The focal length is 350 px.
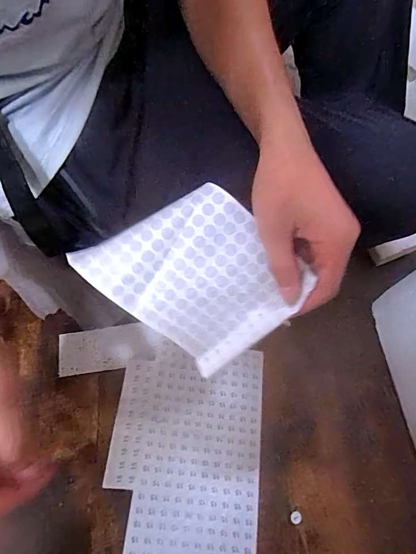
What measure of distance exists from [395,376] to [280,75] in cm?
34.1

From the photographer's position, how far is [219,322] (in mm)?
299

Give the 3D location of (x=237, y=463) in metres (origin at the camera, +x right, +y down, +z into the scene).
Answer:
(0.030, 0.194, 0.366)

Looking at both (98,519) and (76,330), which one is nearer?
(98,519)

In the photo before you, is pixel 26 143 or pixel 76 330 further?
pixel 76 330

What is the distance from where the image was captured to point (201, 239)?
0.280 metres

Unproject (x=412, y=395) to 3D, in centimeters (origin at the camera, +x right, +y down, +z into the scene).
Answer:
(22.3, 12.9, 38.3)

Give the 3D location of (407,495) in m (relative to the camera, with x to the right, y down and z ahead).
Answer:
(0.205, 0.225, 0.361)

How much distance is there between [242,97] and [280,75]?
1.33 inches

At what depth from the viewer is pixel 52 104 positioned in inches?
13.14

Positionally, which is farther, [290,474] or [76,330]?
[76,330]

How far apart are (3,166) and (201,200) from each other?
0.194 m

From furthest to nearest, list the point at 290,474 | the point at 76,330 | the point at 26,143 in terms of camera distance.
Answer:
the point at 76,330 > the point at 290,474 > the point at 26,143

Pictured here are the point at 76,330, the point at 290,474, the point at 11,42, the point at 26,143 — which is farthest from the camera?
the point at 76,330

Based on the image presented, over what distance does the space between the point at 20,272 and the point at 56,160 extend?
16.4cm

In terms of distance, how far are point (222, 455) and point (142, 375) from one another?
0.119 m

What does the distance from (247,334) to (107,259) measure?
0.417 ft

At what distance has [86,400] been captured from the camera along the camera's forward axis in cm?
38.5

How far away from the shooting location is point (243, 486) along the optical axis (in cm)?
35.8

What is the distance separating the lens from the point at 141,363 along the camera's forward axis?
1.276ft

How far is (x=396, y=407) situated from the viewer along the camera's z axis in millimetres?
402

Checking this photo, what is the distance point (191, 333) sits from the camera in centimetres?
30.2

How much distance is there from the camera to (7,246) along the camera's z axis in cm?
44.9
